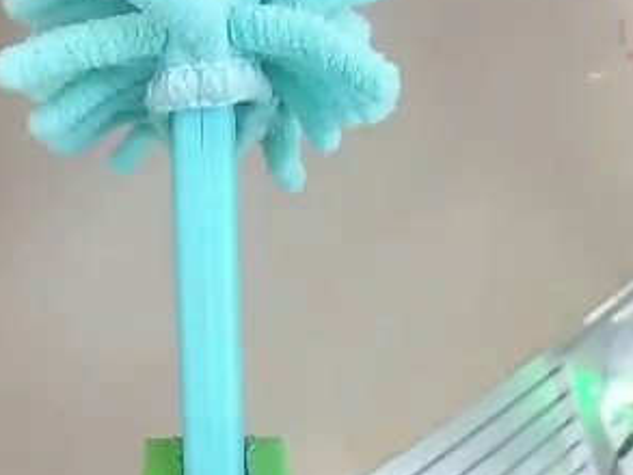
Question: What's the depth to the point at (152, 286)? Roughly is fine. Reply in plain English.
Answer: From the lens, the point at (152, 286) is about 42 cm away.

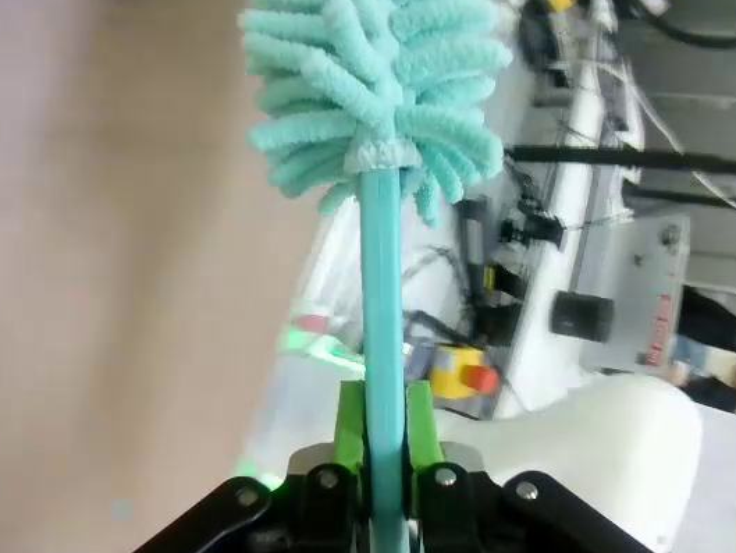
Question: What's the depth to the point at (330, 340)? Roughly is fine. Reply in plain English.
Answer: From the lens, the point at (330, 340) is about 55 cm away.

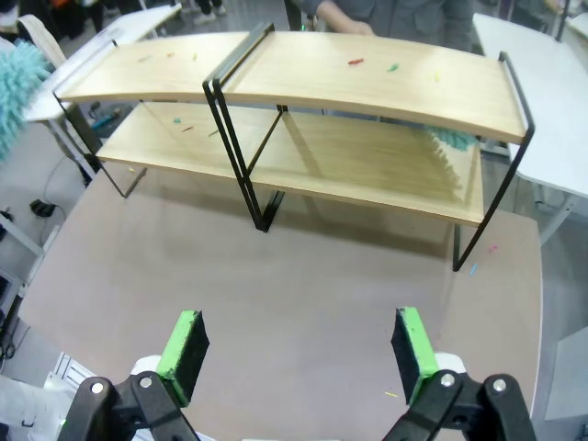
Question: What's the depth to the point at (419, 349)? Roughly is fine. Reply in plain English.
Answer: From the lens, the point at (419, 349) is about 10 cm away.

